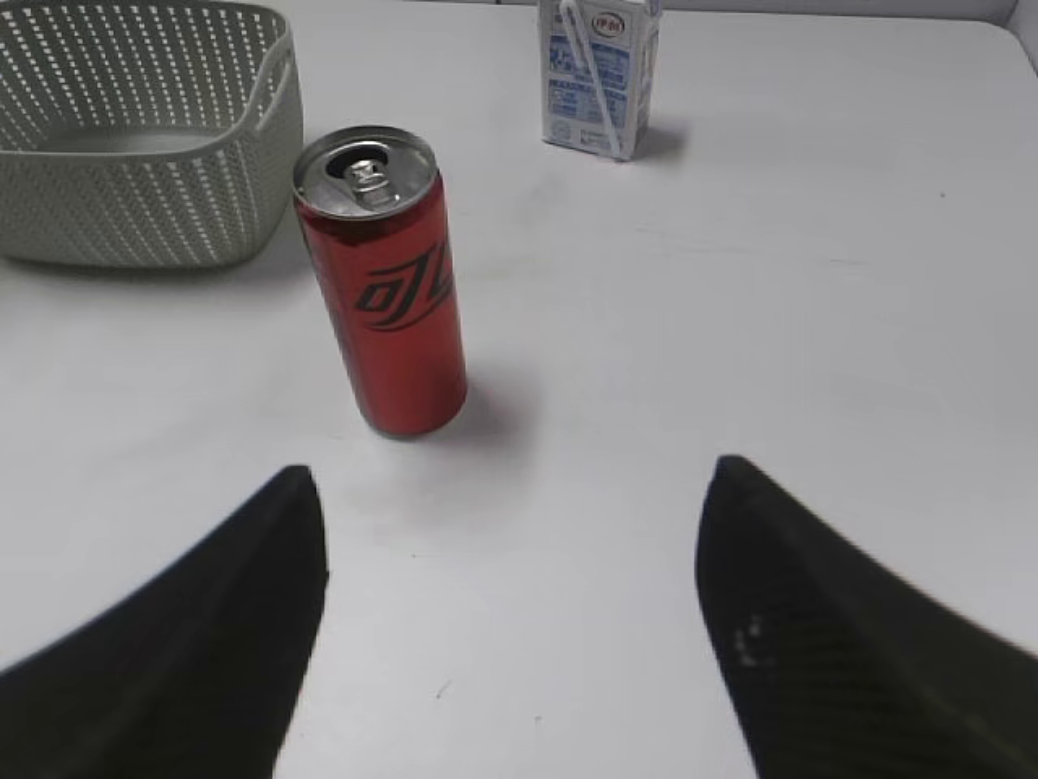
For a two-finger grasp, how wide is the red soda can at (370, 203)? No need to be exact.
approximately 2 in
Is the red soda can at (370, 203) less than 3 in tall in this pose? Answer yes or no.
no
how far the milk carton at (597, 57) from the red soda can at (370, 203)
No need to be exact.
approximately 9 in
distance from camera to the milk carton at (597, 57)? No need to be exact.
approximately 18 in
